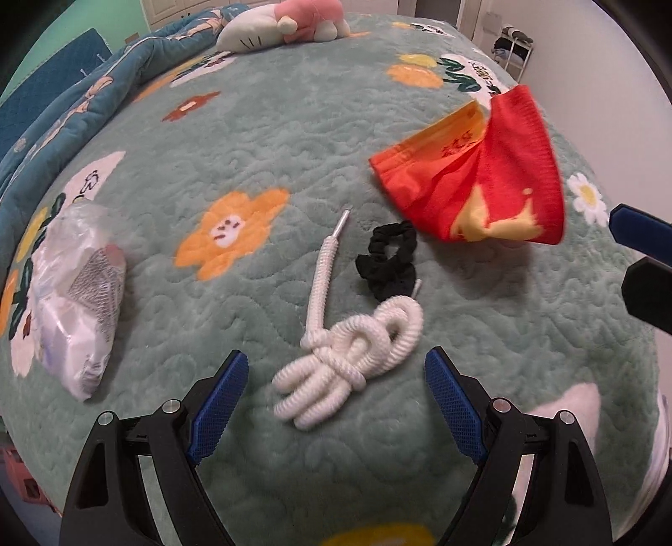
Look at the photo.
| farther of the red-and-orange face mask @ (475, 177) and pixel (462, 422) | The red-and-orange face mask @ (475, 177) |
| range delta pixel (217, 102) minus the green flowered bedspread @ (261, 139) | 0.048 m |
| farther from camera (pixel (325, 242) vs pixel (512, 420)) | Pixel (325, 242) |
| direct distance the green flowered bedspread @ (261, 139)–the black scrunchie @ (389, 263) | 0.163 m |
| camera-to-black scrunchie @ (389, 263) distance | 0.131 m |
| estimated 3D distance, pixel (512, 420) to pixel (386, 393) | 0.065 m |
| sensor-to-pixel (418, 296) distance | 0.136 m |
